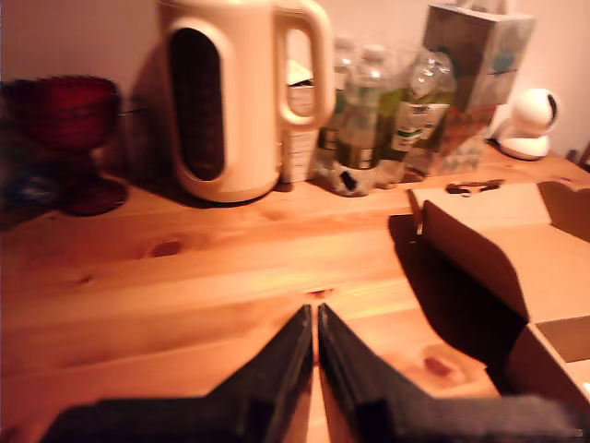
The object referred to as the bottle near <357, 138> is roughly 20 centimeters long.
The estimated width of the bottle near <357, 138> is 5 centimeters.
Along the camera's viewing axis, the bottle near <357, 138> is 56 centimeters out.
